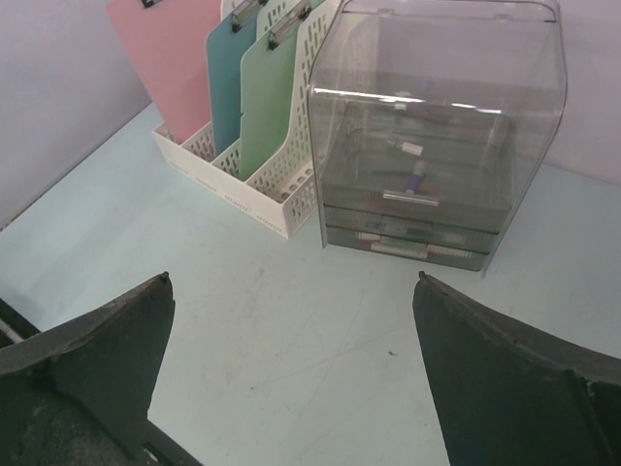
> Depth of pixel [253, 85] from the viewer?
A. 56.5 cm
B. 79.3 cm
A
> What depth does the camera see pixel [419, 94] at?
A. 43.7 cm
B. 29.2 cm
A
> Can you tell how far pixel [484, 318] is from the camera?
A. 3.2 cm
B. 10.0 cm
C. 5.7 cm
B
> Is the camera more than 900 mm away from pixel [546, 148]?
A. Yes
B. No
B
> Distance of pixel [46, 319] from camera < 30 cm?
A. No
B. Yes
A
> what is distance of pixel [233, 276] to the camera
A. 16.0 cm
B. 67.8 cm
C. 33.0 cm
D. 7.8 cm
B
